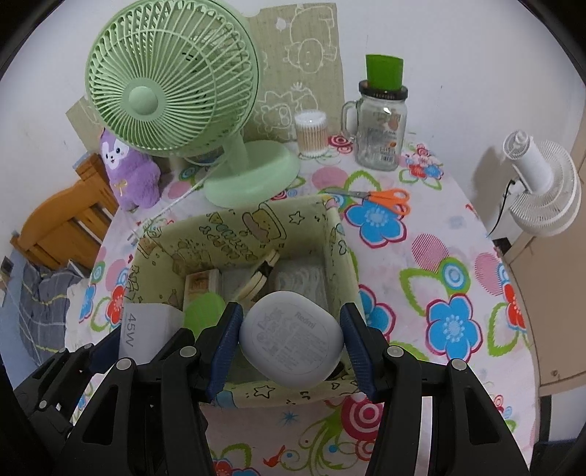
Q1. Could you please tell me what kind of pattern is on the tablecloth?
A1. The tablecloth is white with a colourful pattern of flowers and swirls.

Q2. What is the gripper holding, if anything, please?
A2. The gripper is holding a round white object, which looks like a lid or the end of a container.

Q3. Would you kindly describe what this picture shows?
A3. A black gripper holds a round white object over an open fabric box of small items on a floral tablecloth, with a green fan, a glass jar and a pair of orange-handled scissors nearby.

Q4. What's the depth of the spot at [273, 430] in this frame, in cm? Number only.
A4. 16.8

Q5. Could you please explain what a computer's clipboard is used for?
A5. It temporarily holds copied or cut content so that it can be pasted elsewhere.

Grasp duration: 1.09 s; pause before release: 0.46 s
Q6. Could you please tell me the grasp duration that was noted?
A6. The grasp duration was 1.09 s.

